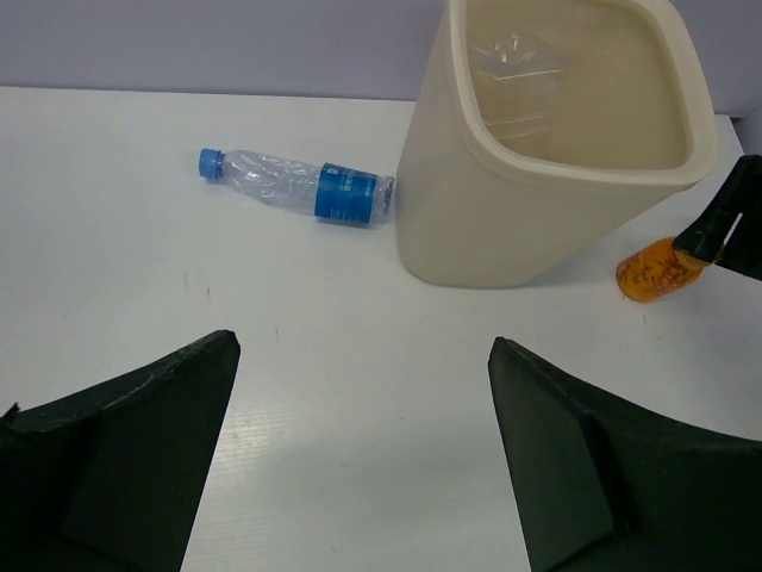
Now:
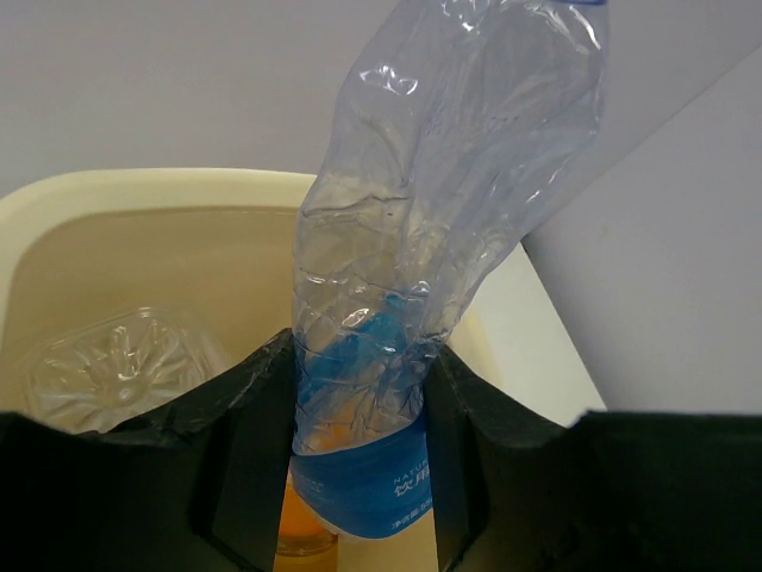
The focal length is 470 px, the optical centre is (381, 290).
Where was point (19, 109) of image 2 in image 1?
out of view
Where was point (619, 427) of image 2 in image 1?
on the gripper
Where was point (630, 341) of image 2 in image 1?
out of view
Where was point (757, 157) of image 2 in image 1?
out of view
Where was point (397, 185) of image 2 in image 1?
out of view
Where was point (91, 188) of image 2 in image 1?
out of view
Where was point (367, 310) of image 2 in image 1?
out of view
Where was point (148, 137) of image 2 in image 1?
out of view
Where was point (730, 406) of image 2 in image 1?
out of view
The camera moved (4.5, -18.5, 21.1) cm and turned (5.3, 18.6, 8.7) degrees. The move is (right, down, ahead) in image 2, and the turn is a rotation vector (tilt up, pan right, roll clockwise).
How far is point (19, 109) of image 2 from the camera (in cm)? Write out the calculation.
Same point in image 1: out of view, so can't triangulate
Estimated depth ~ 24.6 cm
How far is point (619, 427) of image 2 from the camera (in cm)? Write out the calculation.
Same point in image 1: it moves with the camera, so can't triangulate
Estimated depth ~ 3.5 cm
